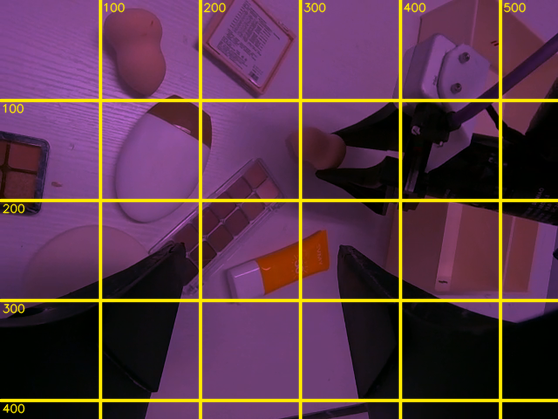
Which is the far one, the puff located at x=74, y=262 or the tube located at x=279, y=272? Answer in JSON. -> {"answer": "tube"}
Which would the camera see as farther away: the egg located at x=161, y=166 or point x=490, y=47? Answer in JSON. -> {"answer": "point x=490, y=47"}
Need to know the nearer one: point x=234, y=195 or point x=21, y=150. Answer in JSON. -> {"answer": "point x=21, y=150"}
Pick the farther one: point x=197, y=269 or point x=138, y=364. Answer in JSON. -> {"answer": "point x=197, y=269"}
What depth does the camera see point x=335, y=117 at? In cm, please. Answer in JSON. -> {"answer_cm": 36.6}
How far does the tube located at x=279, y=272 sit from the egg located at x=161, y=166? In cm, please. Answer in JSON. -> {"answer_cm": 14.4}
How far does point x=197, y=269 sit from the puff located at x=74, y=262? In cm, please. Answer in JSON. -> {"answer_cm": 9.5}
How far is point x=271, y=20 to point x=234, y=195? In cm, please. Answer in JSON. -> {"answer_cm": 16.1}
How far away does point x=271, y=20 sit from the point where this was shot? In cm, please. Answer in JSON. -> {"answer_cm": 30.7}
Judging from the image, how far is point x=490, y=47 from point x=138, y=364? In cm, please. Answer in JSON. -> {"answer_cm": 56.3}
